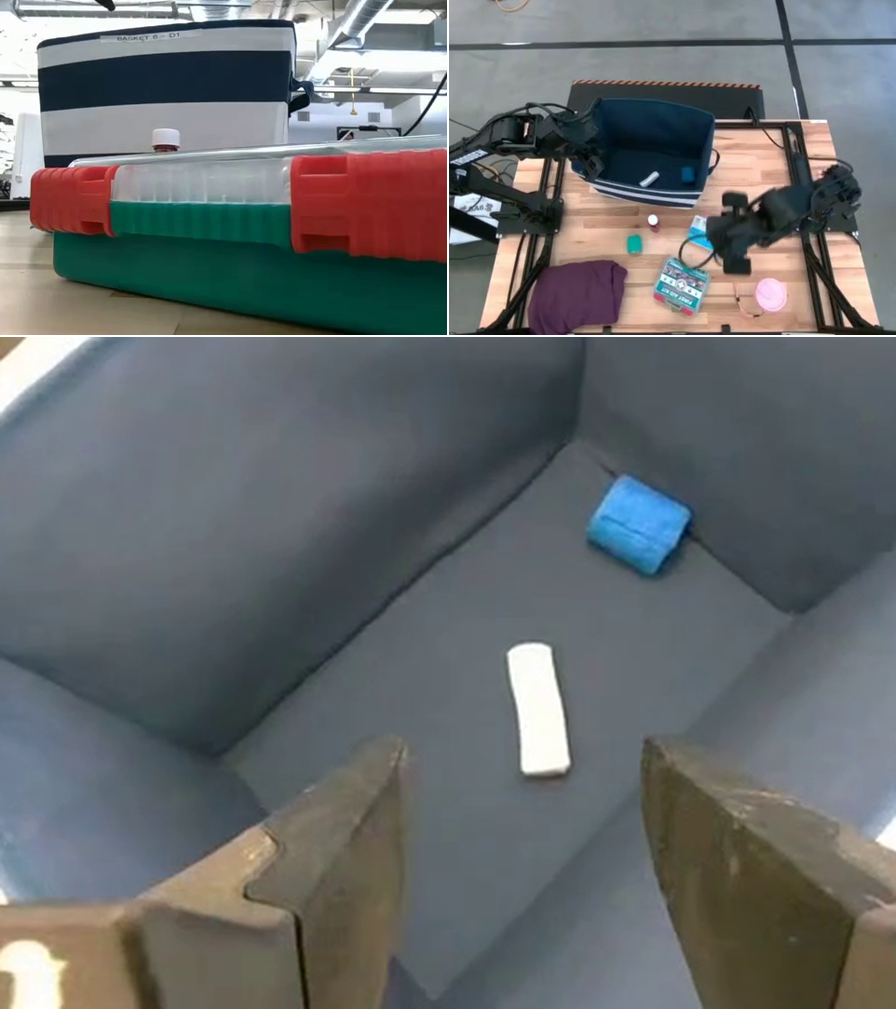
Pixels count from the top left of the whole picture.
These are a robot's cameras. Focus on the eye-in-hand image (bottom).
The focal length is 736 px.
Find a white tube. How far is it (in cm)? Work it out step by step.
Pixel: (537, 707)
Edges: (530, 642), (547, 776)
Size in pixels = sqrt((547 - 530)^2 + (776 - 642)^2) = 135 px
Real size ≈ 8.4 cm
Distance from the camera = focal length * real size / size in pixels = 736 * 8.4 / 135 = 45.8 cm
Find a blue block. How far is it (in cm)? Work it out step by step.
Pixel: (639, 521)
Edges: (600, 504), (674, 546)
Size in pixels = sqrt((674 - 600)^2 + (546 - 504)^2) = 85 px
Real size ≈ 5.5 cm
Distance from the camera = focal length * real size / size in pixels = 736 * 5.5 / 85 = 47.6 cm
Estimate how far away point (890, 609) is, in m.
0.314
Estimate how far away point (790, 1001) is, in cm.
6.8
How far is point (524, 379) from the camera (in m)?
0.438
